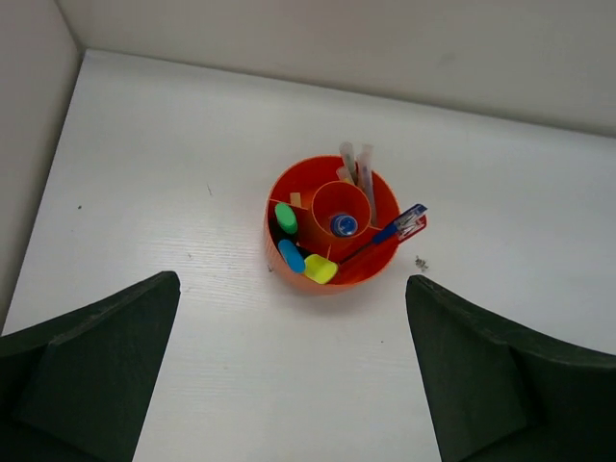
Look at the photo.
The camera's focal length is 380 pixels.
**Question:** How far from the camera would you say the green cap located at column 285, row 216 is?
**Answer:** 36.6 centimeters

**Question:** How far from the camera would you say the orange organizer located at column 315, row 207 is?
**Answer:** 37.9 centimeters

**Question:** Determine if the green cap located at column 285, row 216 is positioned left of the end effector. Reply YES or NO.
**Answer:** YES

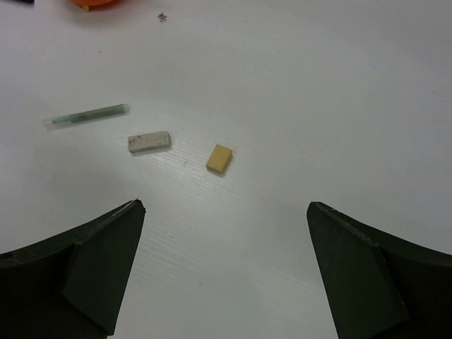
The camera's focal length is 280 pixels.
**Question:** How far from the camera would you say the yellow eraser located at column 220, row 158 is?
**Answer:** 34.6 centimeters

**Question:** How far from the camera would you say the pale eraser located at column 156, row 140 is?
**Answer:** 36.1 centimeters

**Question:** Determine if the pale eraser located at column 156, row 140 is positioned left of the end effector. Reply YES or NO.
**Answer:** YES

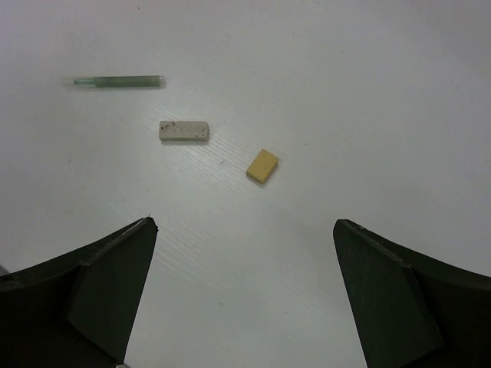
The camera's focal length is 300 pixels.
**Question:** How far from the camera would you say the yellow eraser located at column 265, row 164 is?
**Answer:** 32.4 centimeters

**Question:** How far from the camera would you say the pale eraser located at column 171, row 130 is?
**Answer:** 33.4 centimeters

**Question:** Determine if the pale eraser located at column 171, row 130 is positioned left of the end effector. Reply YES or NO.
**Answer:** YES

